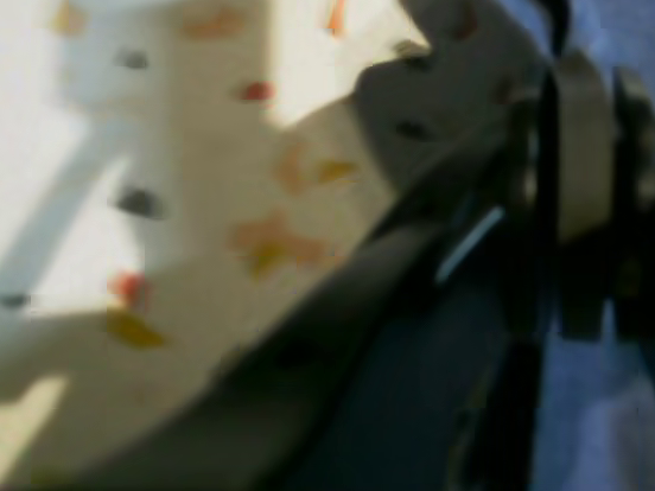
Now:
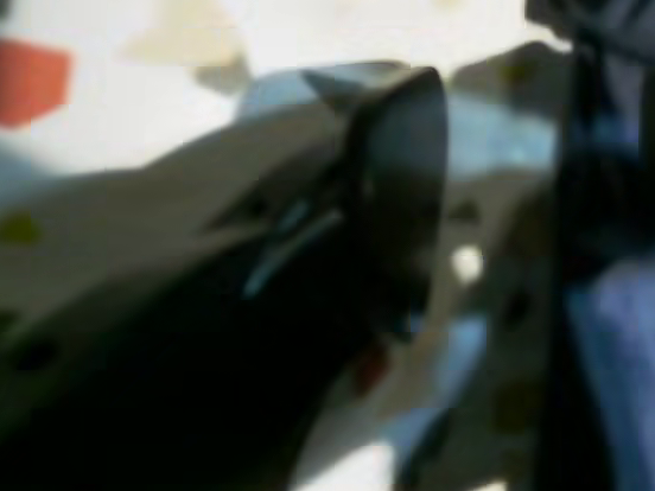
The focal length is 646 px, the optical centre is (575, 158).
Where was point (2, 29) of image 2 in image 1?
out of view
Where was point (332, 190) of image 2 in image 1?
on the gripper
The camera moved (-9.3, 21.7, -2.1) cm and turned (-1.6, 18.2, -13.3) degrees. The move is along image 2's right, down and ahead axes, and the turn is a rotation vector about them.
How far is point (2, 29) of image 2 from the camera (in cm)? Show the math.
In image 1: out of view, so can't triangulate
Depth ≈ 8.7 cm
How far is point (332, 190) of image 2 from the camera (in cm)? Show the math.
In image 1: it moves with the camera, so can't triangulate
Depth ≈ 8.1 cm
